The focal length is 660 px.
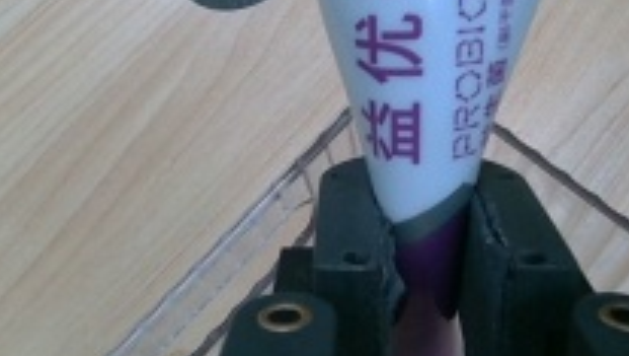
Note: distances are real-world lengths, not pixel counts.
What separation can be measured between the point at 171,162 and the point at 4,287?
0.235ft

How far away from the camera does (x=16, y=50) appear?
0.284m

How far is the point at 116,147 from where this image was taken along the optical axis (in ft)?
0.838

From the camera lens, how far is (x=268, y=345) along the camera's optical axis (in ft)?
0.221

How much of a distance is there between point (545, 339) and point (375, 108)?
3.4cm

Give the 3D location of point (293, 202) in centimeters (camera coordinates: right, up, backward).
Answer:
(-0.7, -0.9, -23.7)

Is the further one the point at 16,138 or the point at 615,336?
the point at 16,138

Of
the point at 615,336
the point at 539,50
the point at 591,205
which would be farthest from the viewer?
the point at 539,50

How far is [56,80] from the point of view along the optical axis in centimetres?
27.4

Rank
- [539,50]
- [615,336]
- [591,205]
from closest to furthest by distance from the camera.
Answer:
1. [615,336]
2. [591,205]
3. [539,50]

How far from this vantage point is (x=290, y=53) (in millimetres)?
268

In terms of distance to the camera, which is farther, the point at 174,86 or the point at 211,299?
the point at 174,86

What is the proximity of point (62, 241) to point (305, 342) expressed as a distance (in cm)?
19.4

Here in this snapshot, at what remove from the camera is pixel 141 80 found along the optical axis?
269 mm

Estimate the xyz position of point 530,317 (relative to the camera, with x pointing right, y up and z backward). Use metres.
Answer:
(0.025, -0.016, -0.076)

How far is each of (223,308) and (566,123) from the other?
13.9cm

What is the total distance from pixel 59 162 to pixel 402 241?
19.9cm

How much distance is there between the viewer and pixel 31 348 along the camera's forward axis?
0.223 m

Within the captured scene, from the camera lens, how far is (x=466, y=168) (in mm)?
83

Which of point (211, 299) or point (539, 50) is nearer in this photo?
point (211, 299)

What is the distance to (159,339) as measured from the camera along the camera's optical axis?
0.718ft

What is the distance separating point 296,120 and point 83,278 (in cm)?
9.5

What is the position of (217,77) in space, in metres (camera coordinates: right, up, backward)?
(-0.038, 0.040, -0.266)
